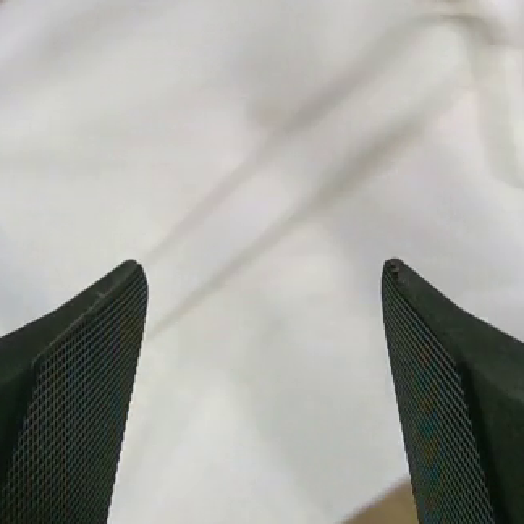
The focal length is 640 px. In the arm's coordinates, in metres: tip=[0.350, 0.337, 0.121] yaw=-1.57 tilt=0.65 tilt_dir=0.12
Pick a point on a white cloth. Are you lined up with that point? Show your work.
White cloth: at (473, 41)
Where the gripper would land if lowered vertically: (295, 180)
Gap right in the picture ~ 0.064 m
Gap up in the picture ~ 0.053 m
Picture right, in the arm's axes = (cos(yaw), sin(yaw)) = (cos(-1.57), sin(-1.57)) = (0.001, -1.000)
Picture up, in the arm's axes = (-sin(yaw), cos(yaw)) = (1.000, 0.001)
Move = gap right * picture right + gap up * picture up = 0.064 * (0.001, -1.000) + 0.053 * (1.000, 0.001) = (0.053, -0.064) m
New position = tip + move = (0.350, 0.337) + (0.053, -0.064) = (0.403, 0.273) m
Length of the move = sqrt(0.053**2 + (-0.064)**2) = 0.083 m
Lined up (within 0.02 m)? 0.083 >= 0.02, so no
